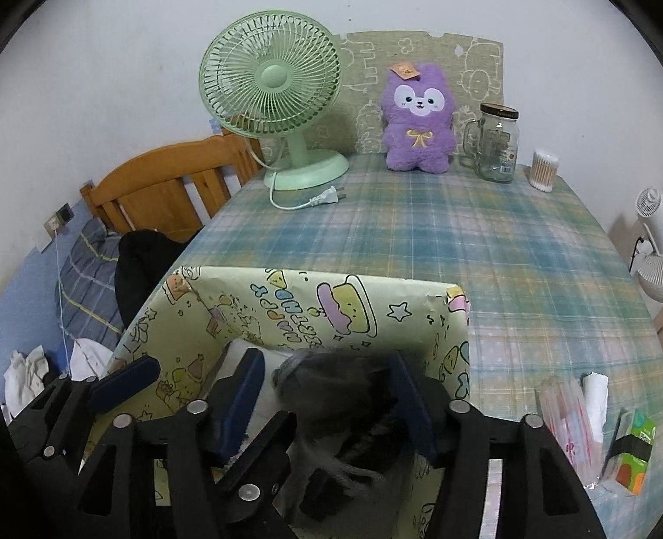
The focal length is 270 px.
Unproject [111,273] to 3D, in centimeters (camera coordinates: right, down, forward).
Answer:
(-74.4, 0.0, 68.6)

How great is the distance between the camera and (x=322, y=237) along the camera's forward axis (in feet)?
1.130

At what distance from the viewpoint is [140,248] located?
0.645m

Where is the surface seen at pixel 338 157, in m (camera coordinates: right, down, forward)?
(0.014, -0.224, 0.505)

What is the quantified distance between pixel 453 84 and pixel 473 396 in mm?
540

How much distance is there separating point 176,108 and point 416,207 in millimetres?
655

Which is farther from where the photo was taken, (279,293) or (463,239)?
(463,239)

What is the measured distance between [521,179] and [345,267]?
1.380 ft

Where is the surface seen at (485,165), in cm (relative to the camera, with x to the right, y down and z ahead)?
(27.8, -19.2, 40.2)

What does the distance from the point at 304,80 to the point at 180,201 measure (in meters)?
0.611

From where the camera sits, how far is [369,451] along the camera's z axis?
11.5 centimetres

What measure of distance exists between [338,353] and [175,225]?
0.864 m

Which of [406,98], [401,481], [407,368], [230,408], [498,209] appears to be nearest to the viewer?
[230,408]

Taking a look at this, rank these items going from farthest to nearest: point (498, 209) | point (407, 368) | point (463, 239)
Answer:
point (498, 209)
point (463, 239)
point (407, 368)

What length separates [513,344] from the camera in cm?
19.2

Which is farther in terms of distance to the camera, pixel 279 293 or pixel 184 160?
pixel 184 160

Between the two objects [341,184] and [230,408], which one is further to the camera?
[341,184]

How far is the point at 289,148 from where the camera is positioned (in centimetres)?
47.8

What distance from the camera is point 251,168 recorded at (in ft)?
1.963

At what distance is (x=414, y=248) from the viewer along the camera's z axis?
0.302 meters

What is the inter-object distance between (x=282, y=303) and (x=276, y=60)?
1.112 feet

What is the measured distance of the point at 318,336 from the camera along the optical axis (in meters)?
0.177

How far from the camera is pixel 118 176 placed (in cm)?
69.9
